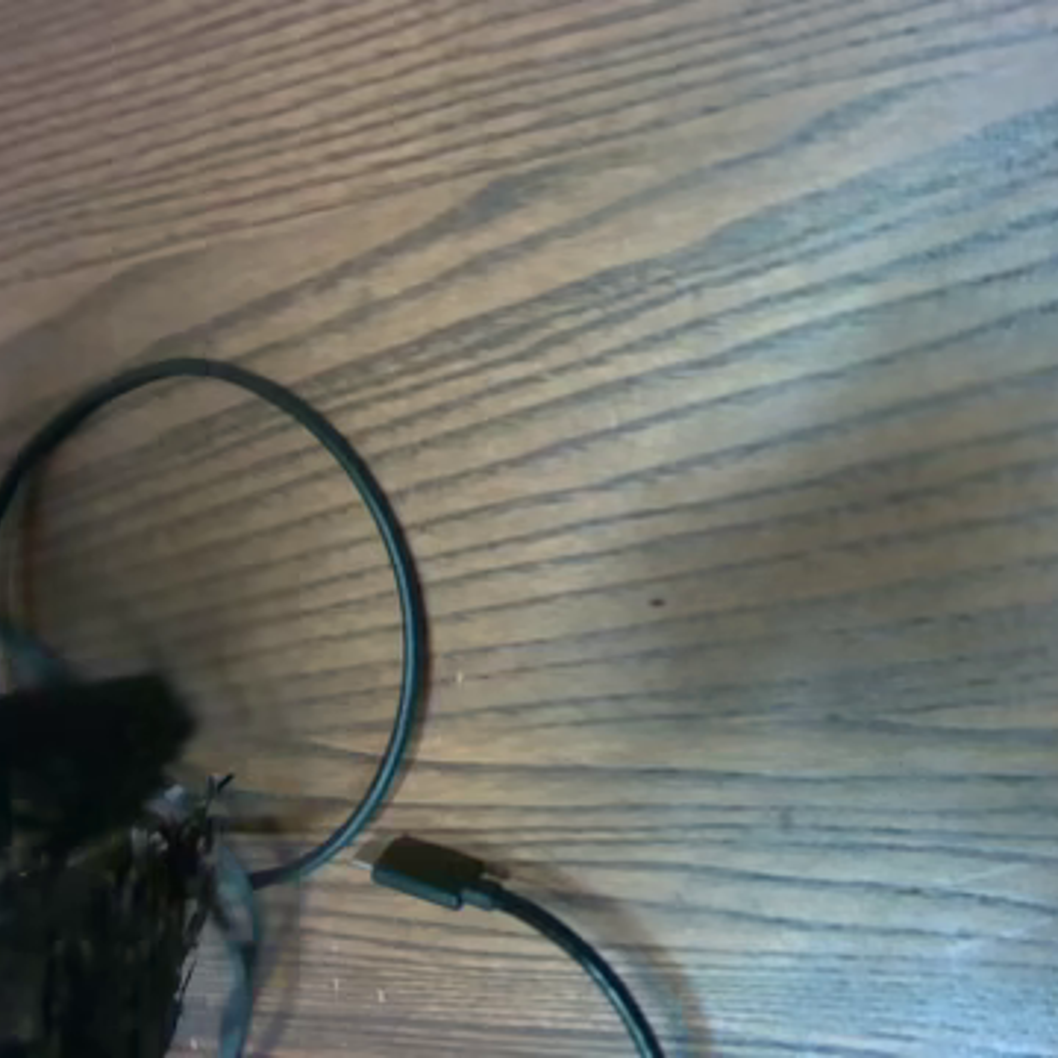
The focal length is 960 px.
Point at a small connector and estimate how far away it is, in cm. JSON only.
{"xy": [430, 871], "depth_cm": 22.2}
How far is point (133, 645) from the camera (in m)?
0.24
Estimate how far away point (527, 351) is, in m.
0.20
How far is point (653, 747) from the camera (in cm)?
20.7
